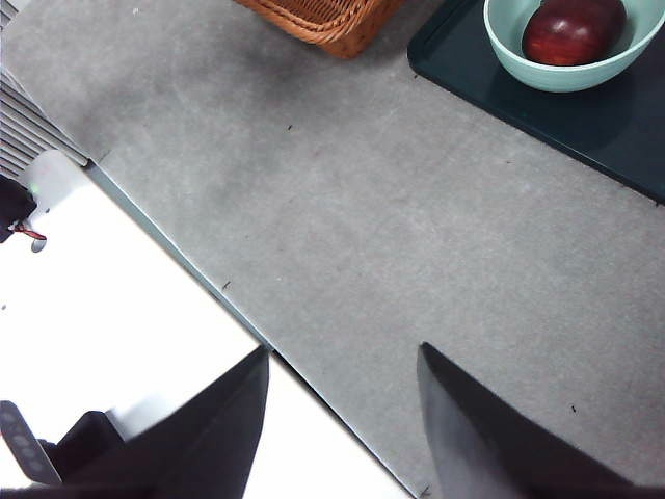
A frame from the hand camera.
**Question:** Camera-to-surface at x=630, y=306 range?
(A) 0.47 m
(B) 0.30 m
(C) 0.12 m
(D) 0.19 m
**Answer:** (B) 0.30 m

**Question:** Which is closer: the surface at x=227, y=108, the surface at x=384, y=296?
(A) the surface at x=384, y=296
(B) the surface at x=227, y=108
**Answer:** (A) the surface at x=384, y=296

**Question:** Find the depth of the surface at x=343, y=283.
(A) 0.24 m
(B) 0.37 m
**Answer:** (B) 0.37 m

